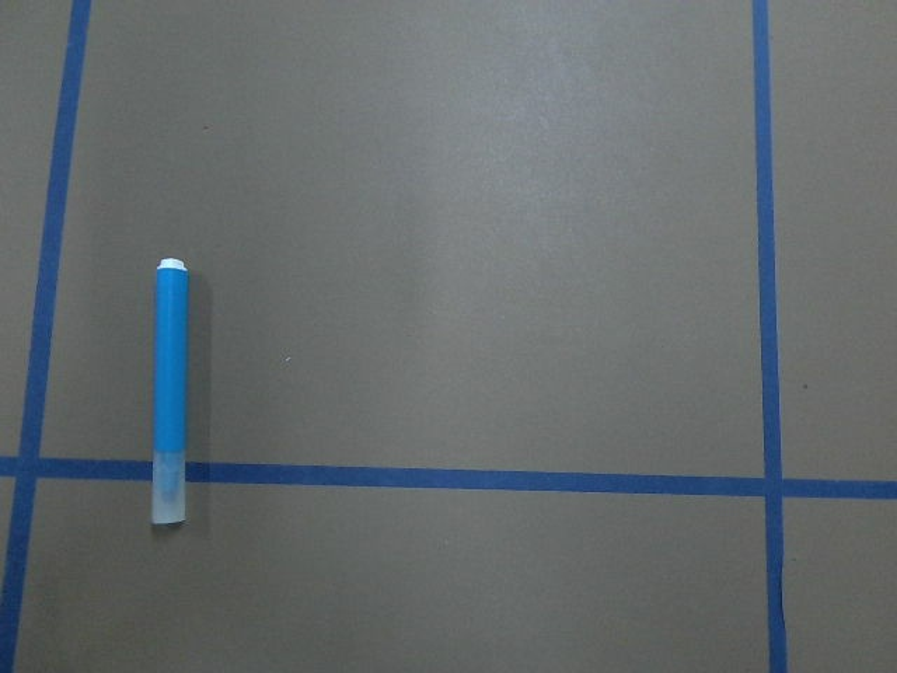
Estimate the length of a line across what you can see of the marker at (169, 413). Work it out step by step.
True size ≈ 13.3 cm
Opposite edges: (167, 523), (173, 259)
Size in the image = √((173 − 167)² + (523 − 259)²) = 264 px
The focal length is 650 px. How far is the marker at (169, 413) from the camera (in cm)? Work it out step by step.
Distance = focal length × true size / size in the image = 650 × 13.3 / 264 = 32.7 cm
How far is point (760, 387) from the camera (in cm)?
36.4
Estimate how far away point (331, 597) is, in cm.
32.8
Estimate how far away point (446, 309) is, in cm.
35.4
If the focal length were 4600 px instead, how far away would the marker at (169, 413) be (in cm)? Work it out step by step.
Distance = focal length × true size / size in the image = 4600 × 13.3 / 264 = 231.7 cm
